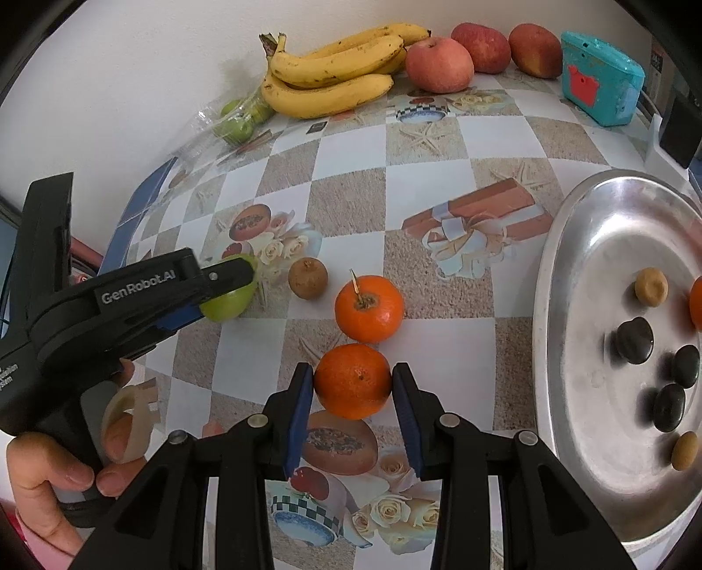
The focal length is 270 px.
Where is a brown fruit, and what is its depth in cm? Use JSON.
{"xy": [308, 278], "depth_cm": 16.1}
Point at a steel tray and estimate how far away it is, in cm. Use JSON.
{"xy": [570, 245], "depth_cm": 10.6}
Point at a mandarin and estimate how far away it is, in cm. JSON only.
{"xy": [353, 380], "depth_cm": 11.2}
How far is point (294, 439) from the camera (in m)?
0.08
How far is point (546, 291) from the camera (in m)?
0.10
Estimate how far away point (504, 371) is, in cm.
12.2
